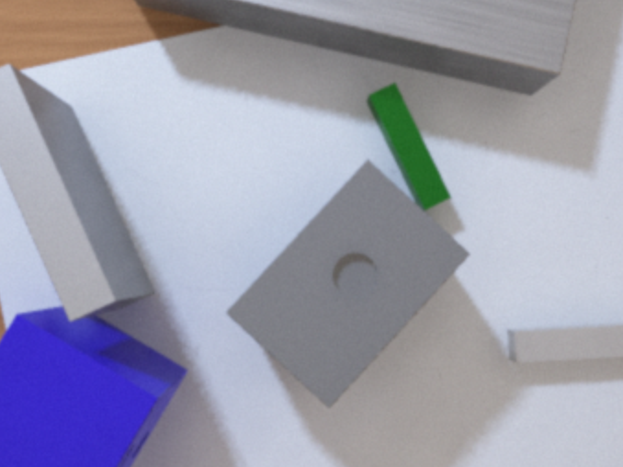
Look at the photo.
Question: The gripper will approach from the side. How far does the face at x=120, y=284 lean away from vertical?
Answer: approximately 0°

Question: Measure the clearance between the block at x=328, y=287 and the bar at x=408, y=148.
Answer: approximately 1 centimeter

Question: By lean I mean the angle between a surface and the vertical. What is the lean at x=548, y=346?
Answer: approximately 90°

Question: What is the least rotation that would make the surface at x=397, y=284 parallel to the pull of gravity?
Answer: approximately 90°

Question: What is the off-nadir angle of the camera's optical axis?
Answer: approximately 3°

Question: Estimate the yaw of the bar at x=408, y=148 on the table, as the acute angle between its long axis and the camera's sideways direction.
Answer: approximately 64°

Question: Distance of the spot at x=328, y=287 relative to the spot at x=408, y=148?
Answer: approximately 9 centimeters

